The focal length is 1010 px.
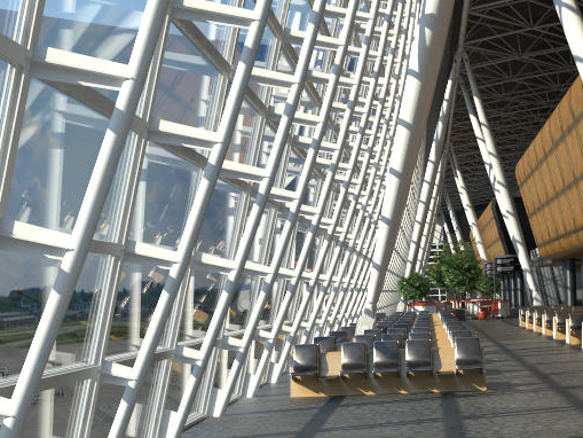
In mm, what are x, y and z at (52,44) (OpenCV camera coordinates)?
(-1623, -1174, 7074)

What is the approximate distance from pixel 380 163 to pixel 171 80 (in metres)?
18.3

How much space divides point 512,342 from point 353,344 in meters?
15.0

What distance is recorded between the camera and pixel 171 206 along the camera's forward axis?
426 inches

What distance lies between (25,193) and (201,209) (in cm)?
227

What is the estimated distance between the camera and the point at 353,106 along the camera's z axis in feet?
56.3

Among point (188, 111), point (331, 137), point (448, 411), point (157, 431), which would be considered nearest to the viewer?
point (188, 111)

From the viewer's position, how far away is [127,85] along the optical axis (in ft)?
21.1

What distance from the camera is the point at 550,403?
14.1 m

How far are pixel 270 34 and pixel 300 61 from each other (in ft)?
8.38

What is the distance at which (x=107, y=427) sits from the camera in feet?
32.7

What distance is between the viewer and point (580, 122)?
1255 inches

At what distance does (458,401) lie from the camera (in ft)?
48.5

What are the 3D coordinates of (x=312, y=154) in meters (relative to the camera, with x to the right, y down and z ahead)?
(0.30, -0.90, 14.45)

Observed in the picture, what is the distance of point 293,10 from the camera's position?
15.6 meters

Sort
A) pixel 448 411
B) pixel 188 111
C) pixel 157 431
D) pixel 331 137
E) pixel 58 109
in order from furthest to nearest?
pixel 331 137 → pixel 448 411 → pixel 157 431 → pixel 188 111 → pixel 58 109

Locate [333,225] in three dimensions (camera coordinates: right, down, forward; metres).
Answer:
(0.83, 0.13, 19.78)

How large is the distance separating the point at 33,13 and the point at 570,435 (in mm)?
7367

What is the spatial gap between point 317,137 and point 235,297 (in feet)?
9.14

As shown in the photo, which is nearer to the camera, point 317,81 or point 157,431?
point 157,431

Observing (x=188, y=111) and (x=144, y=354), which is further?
(x=188, y=111)

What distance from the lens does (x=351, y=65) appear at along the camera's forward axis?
24013 mm

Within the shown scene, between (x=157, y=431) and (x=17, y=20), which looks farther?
(x=157, y=431)
